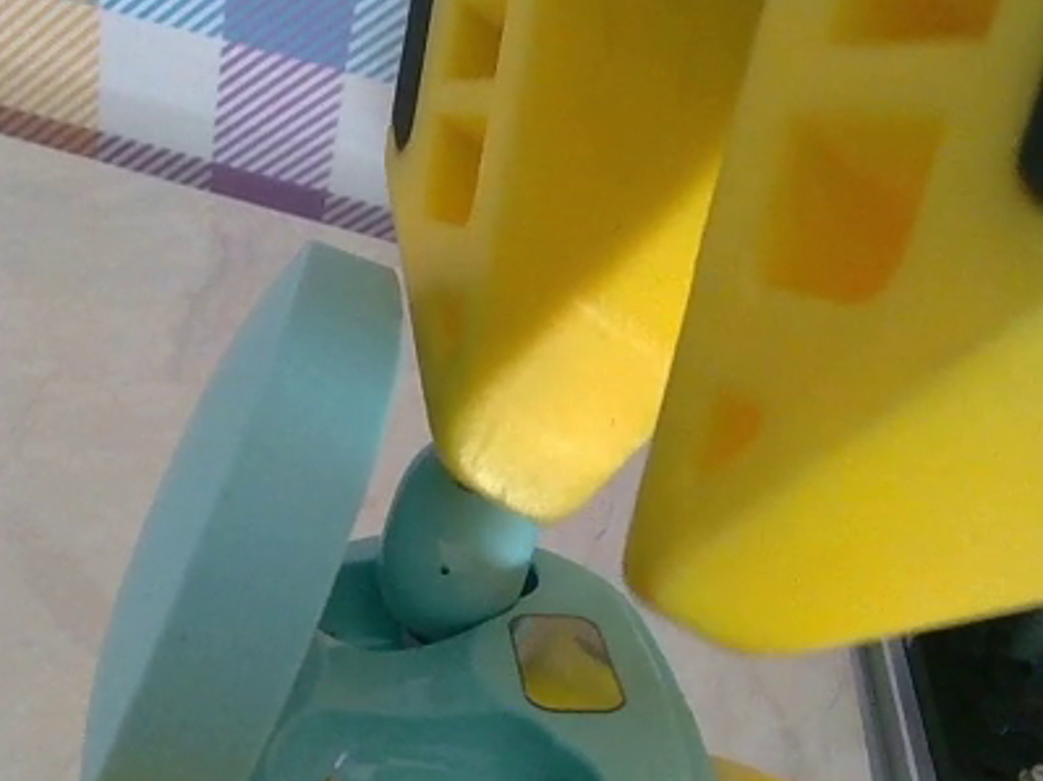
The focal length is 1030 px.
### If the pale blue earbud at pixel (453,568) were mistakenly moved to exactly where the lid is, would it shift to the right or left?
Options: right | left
left

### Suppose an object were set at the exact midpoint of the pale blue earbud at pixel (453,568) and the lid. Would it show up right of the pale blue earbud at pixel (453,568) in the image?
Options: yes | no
no

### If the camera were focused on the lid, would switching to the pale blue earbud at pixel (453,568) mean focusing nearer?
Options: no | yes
no

